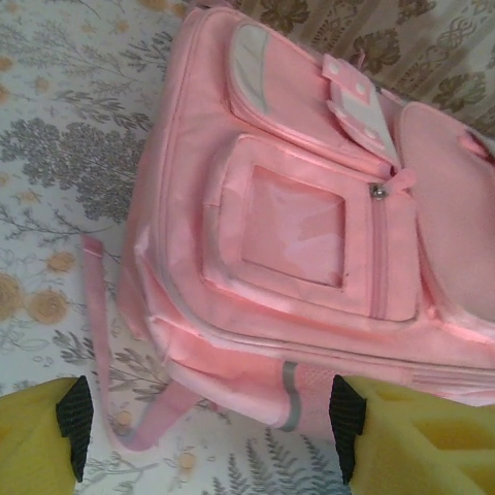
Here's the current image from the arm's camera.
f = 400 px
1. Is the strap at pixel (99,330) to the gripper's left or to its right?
Going by the photo, left.
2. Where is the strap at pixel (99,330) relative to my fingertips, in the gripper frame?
Move 8.6 cm to the left, 12.8 cm down and 19.1 cm forward.
